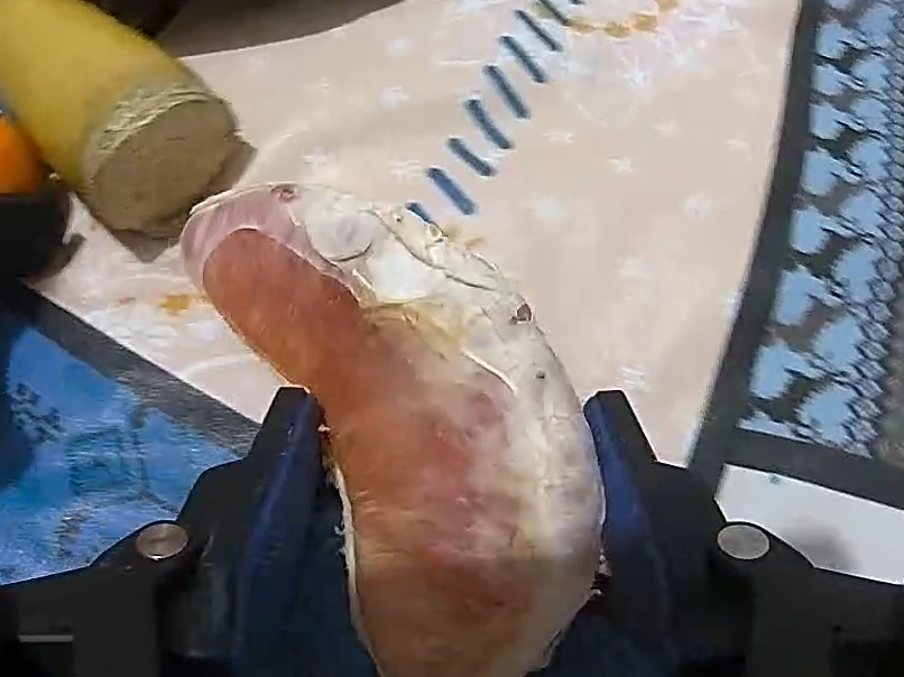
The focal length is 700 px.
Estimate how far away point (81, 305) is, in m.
0.134
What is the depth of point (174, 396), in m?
0.123
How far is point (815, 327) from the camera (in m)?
0.121
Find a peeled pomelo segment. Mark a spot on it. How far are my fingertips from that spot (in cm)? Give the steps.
Where the fingertips would meet: at (451, 433), depth ≈ 12.9 cm
Peeled pomelo segment: at (432, 430), depth ≈ 10.2 cm
Forward = object depth − fingertip depth = 10.2 − 12.9 = -2.7 cm
Right of the fingertips ≈ -0.3 cm
Down from the fingertips ≈ -0.8 cm
Total distance = √(forward² + right² + down²) = √((-2.7)² + (-0.3)² + (-0.8)²) = 2.8 cm
